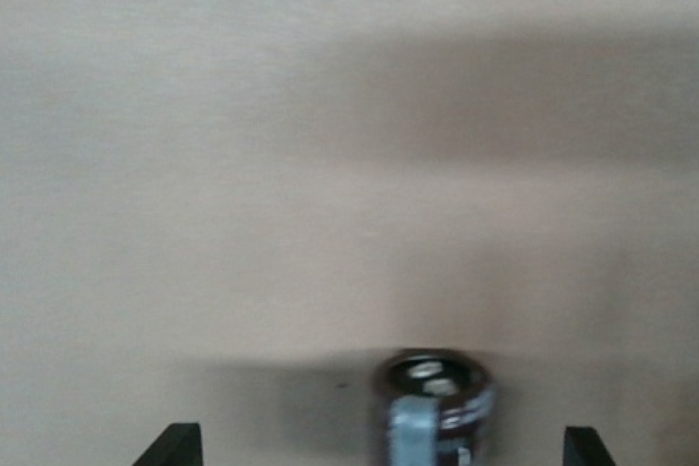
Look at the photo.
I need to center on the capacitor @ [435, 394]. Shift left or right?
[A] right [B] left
[A] right

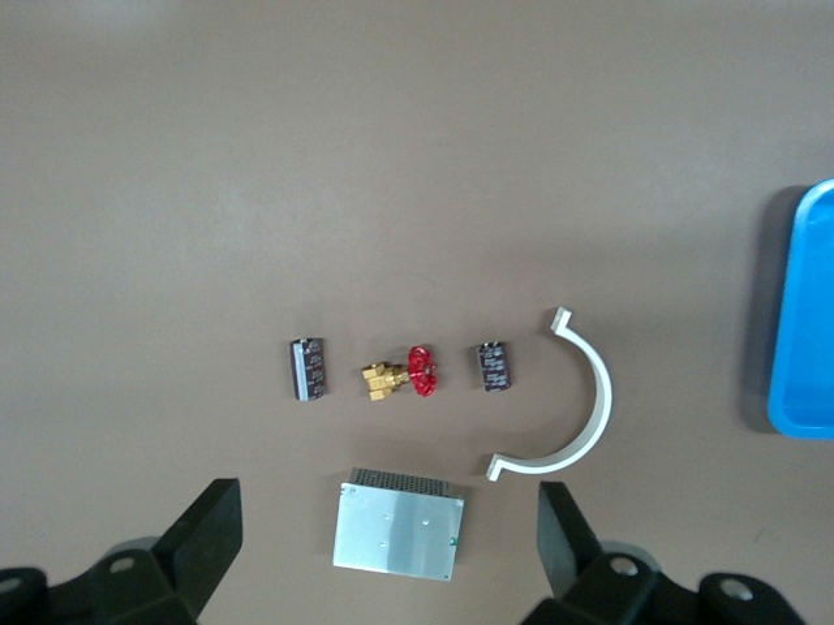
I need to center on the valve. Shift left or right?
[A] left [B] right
[A] left

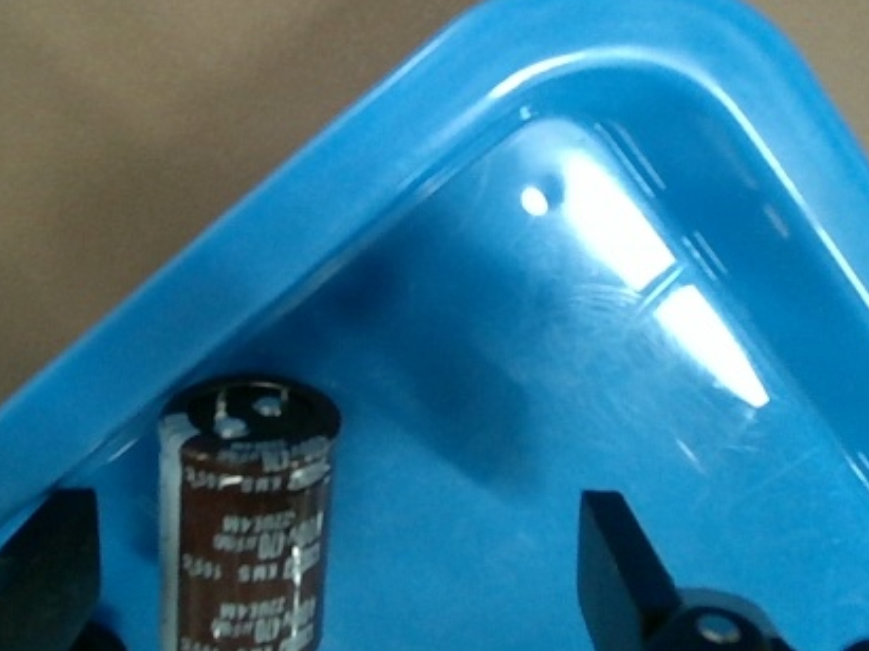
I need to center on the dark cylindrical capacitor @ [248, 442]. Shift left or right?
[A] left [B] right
[A] left

